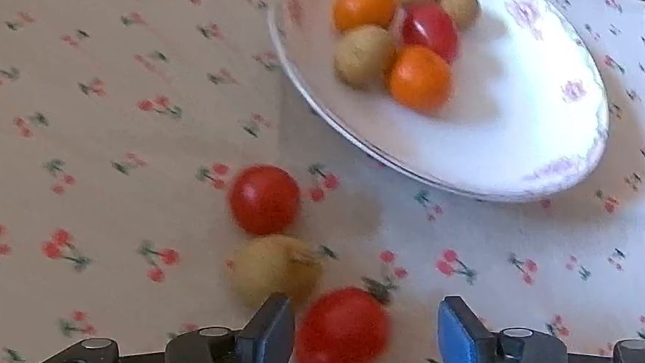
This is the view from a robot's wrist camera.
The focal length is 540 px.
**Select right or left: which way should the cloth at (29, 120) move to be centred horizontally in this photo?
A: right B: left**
A

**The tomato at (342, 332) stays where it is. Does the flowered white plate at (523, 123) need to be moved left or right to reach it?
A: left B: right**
A

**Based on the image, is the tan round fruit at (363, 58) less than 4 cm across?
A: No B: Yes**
B

